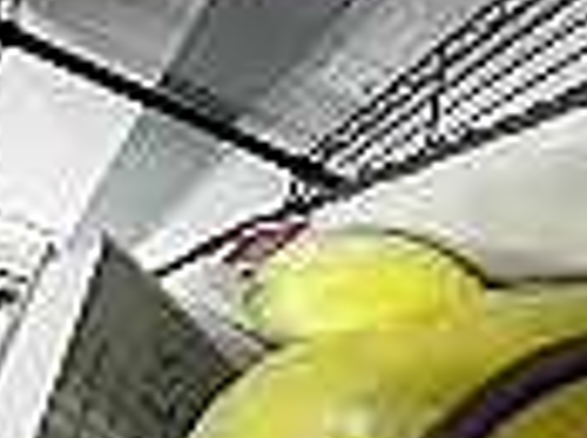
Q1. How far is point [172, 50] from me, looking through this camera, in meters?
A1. 0.788 m.

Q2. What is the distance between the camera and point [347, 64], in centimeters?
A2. It's roughly 74.0 cm from the lens.

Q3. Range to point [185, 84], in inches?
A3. Looks like 32.1 in.

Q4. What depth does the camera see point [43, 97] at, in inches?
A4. Approximately 37.6 in.

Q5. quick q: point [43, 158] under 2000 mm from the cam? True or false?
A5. True

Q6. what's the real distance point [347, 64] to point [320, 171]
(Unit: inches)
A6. That's roughly 7.0 in.

